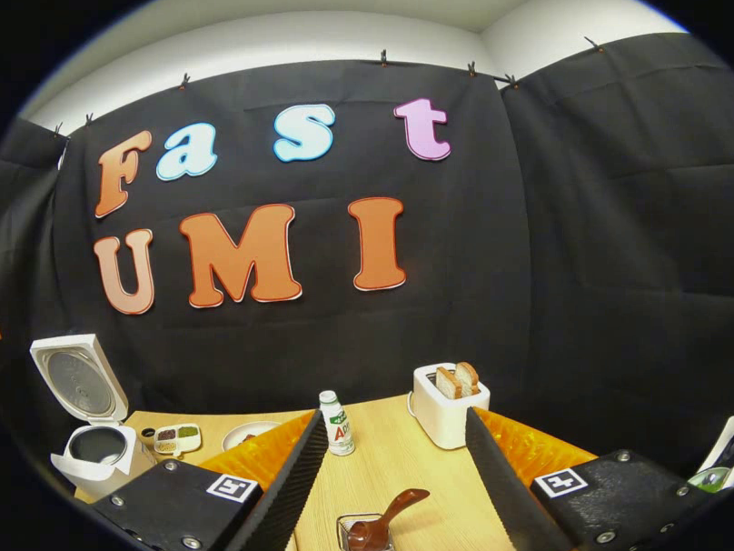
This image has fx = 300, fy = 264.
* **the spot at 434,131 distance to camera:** 0.822 meters
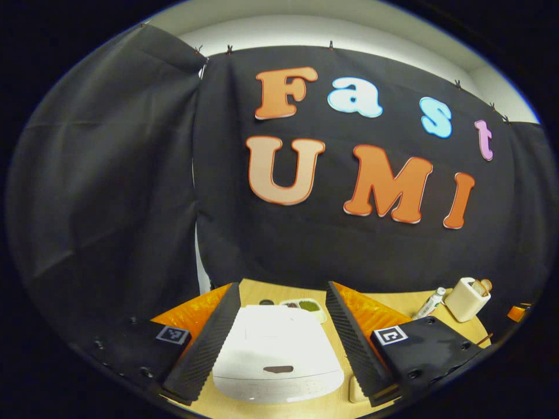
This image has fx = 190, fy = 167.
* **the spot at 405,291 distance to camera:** 0.686 meters
